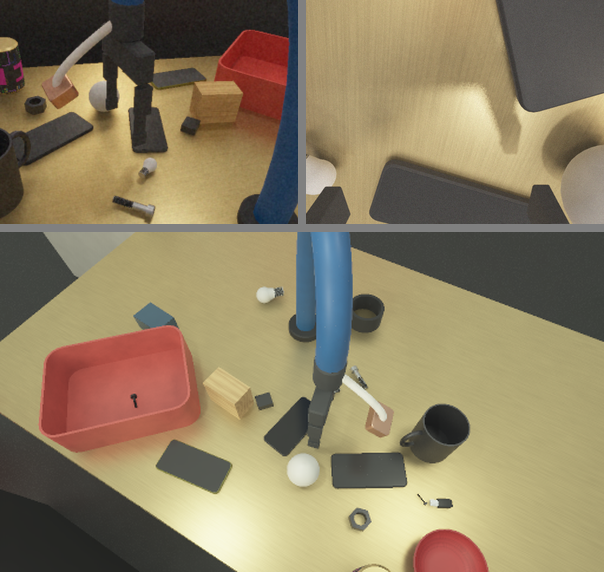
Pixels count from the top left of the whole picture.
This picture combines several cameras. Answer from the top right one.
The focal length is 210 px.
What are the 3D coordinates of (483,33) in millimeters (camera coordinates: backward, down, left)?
(-118, -44, -16)

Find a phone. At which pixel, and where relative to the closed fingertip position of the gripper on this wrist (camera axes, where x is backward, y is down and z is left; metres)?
(441,199), offset (-0.045, 0.018, 0.001)

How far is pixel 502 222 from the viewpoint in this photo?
182mm

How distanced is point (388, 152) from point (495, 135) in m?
0.080

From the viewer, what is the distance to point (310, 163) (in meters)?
0.143

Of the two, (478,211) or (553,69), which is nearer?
(553,69)

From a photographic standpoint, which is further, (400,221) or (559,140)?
(400,221)

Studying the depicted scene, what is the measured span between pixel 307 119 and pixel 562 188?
0.179 meters

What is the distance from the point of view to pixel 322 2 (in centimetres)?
11.0

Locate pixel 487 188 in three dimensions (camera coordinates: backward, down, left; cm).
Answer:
(-16.9, 6.2, -2.6)

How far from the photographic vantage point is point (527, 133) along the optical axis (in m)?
0.149

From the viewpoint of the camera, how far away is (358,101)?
0.137 metres

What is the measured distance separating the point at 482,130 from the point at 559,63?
0.064 meters

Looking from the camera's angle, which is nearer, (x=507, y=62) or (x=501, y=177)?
(x=507, y=62)

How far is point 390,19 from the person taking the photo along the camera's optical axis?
11.4 cm

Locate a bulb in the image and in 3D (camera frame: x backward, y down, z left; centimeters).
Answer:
[318,175], at (-14.2, 4.3, 9.3)

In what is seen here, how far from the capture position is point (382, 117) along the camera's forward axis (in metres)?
0.143

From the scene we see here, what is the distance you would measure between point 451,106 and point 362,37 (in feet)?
0.217

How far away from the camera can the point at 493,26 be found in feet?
0.380
